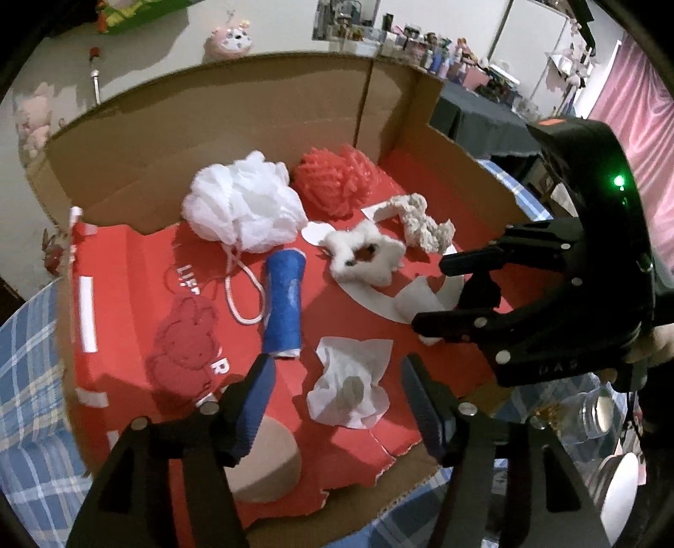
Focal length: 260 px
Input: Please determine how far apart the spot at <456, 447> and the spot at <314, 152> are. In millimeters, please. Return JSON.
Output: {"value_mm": 242}
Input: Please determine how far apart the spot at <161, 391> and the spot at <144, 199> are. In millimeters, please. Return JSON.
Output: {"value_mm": 156}
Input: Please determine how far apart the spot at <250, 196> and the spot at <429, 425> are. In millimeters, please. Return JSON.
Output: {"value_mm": 156}
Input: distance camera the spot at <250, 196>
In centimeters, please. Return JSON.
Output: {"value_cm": 15.0}
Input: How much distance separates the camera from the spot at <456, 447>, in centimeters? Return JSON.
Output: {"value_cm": 6.2}
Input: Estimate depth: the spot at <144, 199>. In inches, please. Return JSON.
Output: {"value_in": 6.4}
